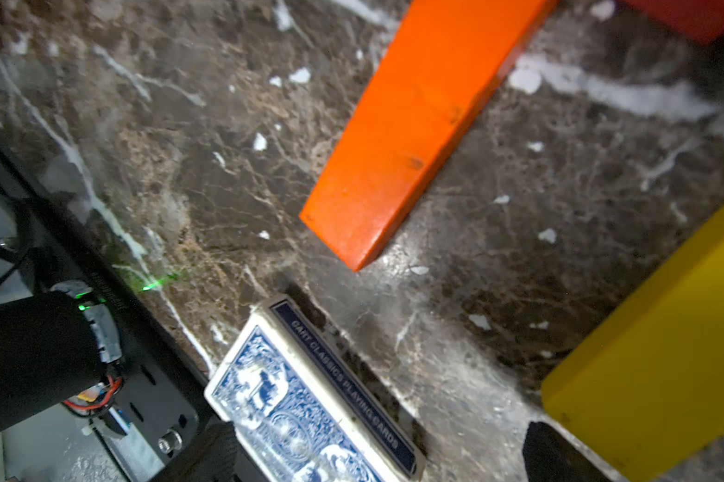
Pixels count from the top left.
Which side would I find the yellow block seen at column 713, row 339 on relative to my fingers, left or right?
right
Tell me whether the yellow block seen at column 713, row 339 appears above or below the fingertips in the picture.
above
